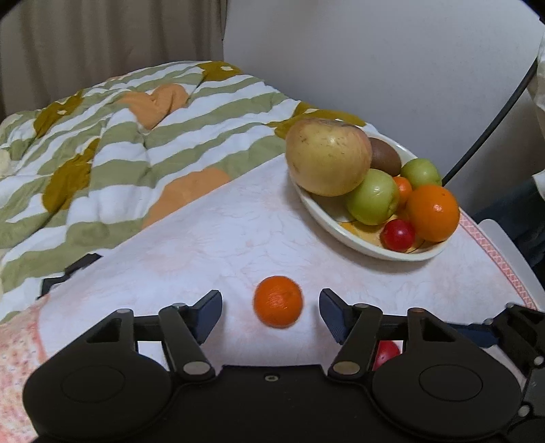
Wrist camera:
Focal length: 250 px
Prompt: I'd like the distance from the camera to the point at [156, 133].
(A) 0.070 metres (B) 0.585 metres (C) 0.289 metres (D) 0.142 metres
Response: (B)

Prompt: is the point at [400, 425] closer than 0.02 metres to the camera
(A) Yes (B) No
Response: (B)

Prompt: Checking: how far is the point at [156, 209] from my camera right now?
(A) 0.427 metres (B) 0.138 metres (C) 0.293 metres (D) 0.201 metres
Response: (A)

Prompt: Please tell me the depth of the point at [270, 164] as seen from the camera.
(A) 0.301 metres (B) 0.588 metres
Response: (A)

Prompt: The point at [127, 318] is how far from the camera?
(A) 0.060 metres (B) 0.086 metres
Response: (B)

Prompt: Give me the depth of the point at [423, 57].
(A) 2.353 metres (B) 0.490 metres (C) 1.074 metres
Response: (B)

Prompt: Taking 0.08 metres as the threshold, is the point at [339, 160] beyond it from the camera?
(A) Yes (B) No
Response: (A)

